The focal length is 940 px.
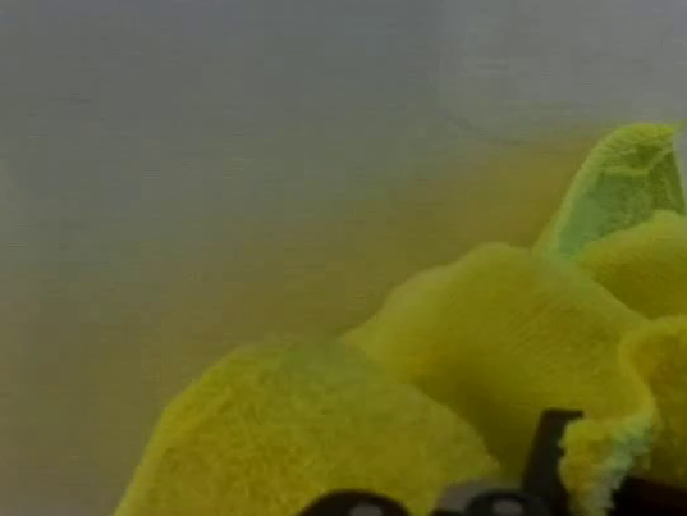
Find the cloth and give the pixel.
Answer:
(507, 339)

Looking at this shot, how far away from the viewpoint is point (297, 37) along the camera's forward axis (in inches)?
11.00

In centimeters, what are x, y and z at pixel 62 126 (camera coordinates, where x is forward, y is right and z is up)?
(28.9, -8.4, 3.9)

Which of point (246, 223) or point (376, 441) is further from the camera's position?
point (246, 223)

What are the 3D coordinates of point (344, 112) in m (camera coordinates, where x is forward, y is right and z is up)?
(0.289, 0.001, 0.044)

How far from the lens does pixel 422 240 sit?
0.307 m

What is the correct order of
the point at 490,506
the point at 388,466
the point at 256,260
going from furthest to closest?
1. the point at 256,260
2. the point at 388,466
3. the point at 490,506

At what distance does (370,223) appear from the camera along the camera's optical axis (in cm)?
30.4

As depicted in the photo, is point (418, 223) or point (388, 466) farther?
point (418, 223)

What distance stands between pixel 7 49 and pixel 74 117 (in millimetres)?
25

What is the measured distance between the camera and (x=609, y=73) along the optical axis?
0.285 m

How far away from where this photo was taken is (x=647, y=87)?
287mm

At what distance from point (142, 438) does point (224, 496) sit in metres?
0.183

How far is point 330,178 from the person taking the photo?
0.977 feet

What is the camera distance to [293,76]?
0.284 m

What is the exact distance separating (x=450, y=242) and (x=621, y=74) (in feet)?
0.241

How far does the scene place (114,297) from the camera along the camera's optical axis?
314 mm

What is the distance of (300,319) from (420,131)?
2.99 inches
